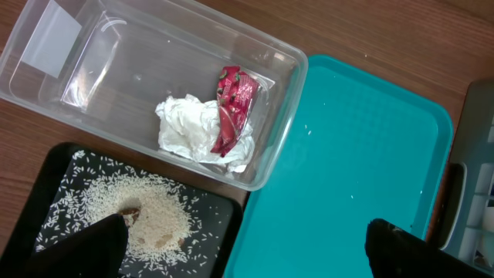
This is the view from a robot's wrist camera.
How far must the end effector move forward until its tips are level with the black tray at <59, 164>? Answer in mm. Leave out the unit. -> 228
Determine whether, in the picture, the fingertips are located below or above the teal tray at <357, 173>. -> below
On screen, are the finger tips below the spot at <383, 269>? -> no
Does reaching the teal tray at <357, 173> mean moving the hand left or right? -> right
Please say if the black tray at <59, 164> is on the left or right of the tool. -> left
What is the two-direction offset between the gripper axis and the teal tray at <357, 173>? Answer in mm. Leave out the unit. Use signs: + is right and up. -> (184, -162)
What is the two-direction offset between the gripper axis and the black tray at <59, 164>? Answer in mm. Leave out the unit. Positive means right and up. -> (-267, -114)
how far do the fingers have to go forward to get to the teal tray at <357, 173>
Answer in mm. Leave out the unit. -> 281
